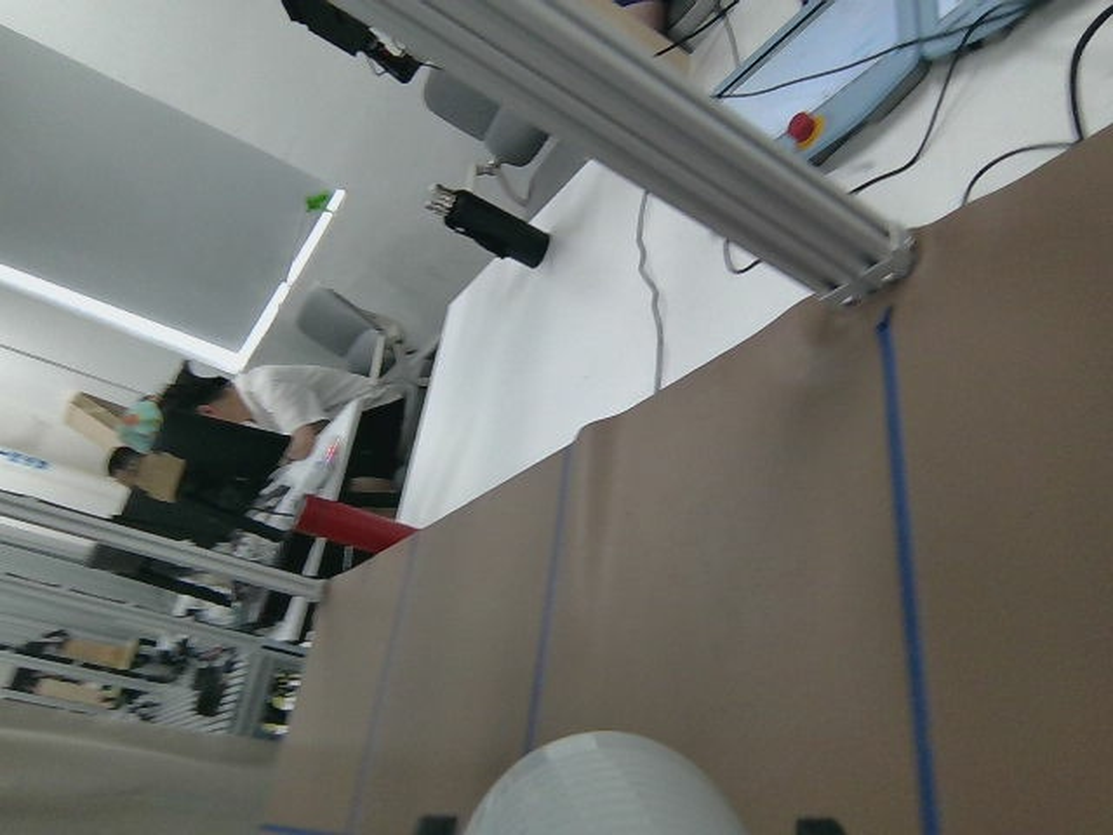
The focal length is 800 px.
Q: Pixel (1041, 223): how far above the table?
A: Its height is 0.0 centimeters.
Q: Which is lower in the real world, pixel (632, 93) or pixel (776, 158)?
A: It's pixel (776, 158).
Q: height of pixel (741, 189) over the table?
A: Its height is 14.3 centimeters.
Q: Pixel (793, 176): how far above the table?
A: Its height is 11.9 centimeters.
